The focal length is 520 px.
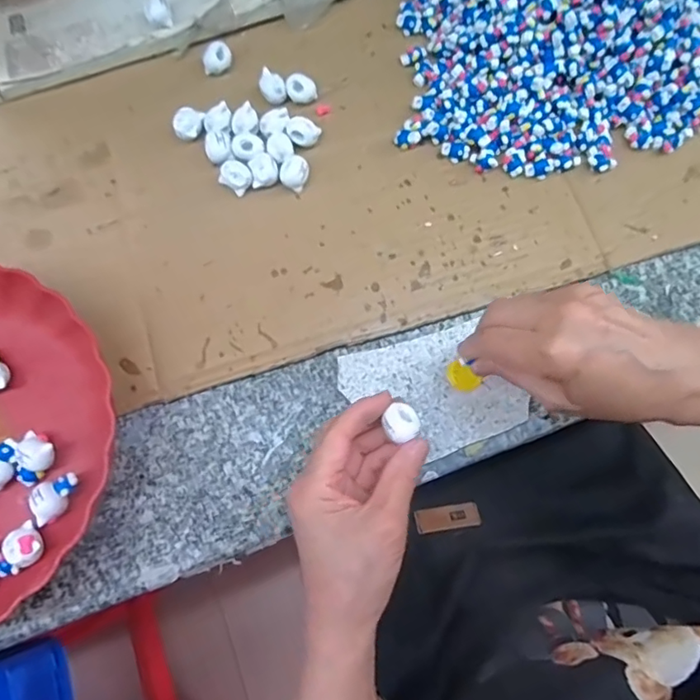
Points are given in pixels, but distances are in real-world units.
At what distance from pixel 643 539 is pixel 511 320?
0.846ft

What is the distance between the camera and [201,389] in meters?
0.383

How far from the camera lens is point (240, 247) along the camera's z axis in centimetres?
41.5

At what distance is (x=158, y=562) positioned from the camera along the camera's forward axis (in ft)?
1.176

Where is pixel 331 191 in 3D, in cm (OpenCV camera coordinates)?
(-1.5, -13.0, 42.8)

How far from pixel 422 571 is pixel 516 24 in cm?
45.7

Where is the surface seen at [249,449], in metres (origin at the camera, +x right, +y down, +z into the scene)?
(-0.073, 0.072, 0.379)

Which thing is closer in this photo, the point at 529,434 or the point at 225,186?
the point at 529,434

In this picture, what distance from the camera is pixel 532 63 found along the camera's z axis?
1.416 ft

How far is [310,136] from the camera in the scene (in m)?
0.429

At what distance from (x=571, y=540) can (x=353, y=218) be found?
1.073 ft

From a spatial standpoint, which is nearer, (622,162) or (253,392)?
(253,392)

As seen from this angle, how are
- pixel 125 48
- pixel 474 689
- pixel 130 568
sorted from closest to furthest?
pixel 474 689
pixel 130 568
pixel 125 48

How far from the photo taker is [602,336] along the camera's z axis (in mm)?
269

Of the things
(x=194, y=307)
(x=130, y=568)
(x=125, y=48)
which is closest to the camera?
(x=130, y=568)

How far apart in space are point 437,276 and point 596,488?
24.4 cm

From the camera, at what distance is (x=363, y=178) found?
0.433m

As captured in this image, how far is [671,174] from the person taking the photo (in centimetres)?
43.2

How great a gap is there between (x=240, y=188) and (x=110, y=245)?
0.375ft

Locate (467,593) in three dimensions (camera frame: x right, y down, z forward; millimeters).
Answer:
(96, 199, 427)

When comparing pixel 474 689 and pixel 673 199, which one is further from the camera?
pixel 673 199

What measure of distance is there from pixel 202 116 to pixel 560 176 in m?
0.300

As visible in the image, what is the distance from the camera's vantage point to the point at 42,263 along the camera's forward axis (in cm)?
40.9
